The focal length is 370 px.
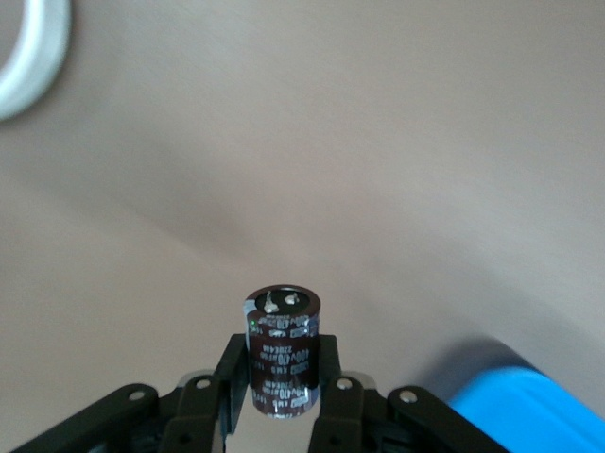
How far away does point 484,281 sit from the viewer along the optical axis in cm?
27.2

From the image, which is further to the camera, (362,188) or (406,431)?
(362,188)

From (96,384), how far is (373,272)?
0.247m

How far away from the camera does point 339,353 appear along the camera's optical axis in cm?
29.1

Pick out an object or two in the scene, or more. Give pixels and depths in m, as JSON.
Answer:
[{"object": "dark brown electrolytic capacitor", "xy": [282, 350], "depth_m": 0.134}]

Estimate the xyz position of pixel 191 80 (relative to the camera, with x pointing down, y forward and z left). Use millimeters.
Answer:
(-99, 241, 76)

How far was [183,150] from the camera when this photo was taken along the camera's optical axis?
9.96 inches

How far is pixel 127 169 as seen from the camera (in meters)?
0.257

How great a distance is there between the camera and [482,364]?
291mm

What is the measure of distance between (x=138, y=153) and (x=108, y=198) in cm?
4.1

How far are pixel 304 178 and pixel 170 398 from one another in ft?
0.561

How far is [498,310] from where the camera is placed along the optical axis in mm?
278

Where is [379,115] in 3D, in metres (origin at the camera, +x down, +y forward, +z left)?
(-0.077, 0.244, -0.049)

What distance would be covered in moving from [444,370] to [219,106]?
0.264 metres

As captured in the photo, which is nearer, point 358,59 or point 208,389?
point 208,389

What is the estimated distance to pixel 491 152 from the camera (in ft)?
0.814

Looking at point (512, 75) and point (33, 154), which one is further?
point (33, 154)

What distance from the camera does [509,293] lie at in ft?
0.901
